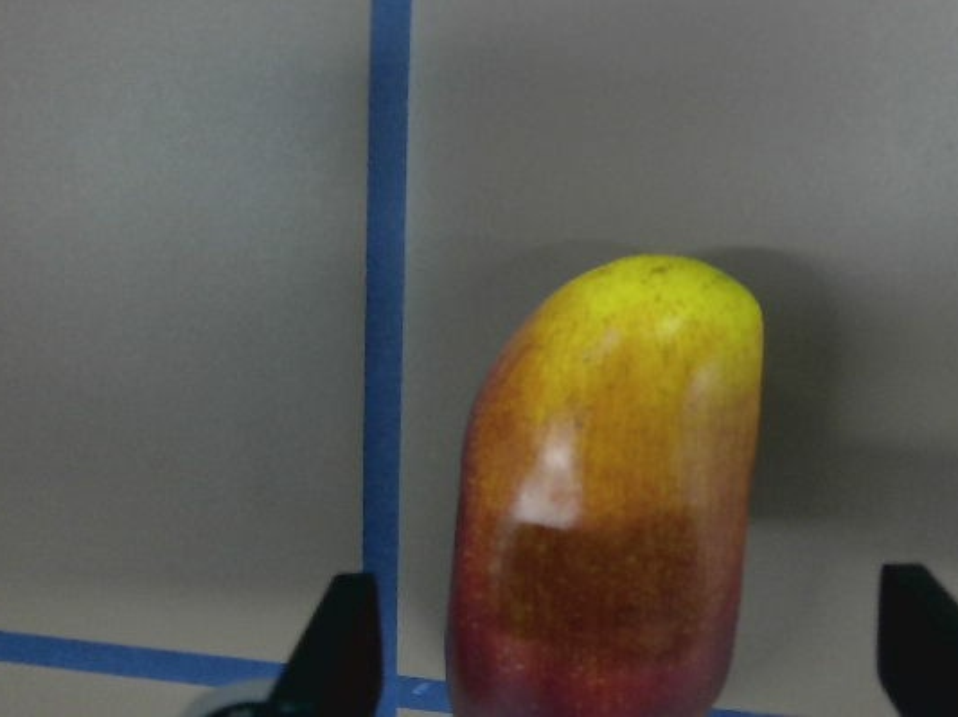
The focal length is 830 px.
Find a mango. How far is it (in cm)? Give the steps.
Position in the image: (608, 455)
Opposite edges: (460, 477), (747, 502)
Size in the image = sqrt((747 - 460)^2 + (502 - 477)^2) = 288 px
Actual size ≈ 5.8 cm
Depth = focal length * actual size / size in the image = 830 * 5.8 / 288 = 16.7 cm
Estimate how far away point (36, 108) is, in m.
0.206
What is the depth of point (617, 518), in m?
0.154
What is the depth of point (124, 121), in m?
0.205
